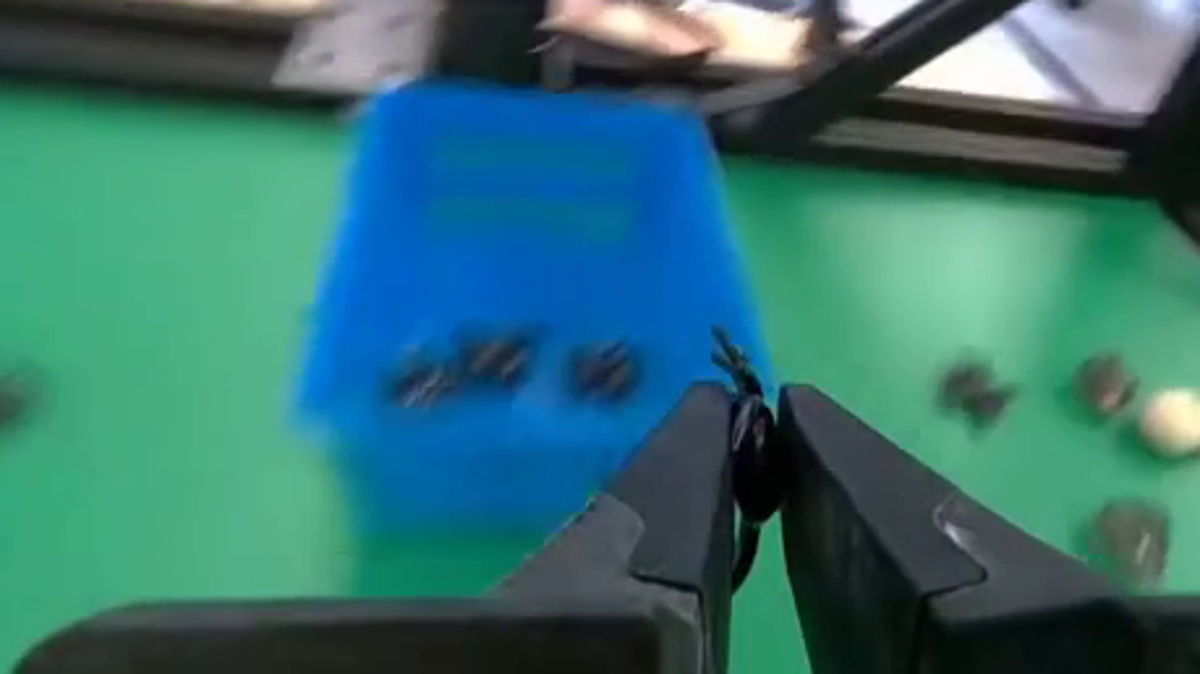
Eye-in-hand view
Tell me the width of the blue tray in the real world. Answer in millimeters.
115 millimeters
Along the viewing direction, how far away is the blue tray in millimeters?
323 millimeters
